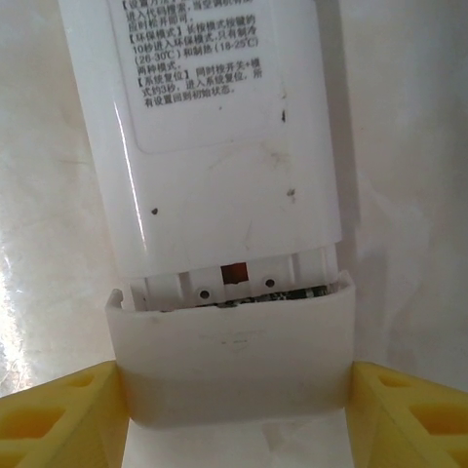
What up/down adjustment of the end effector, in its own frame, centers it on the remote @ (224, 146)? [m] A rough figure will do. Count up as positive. 0.05
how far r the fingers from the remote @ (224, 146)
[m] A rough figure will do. 0.06
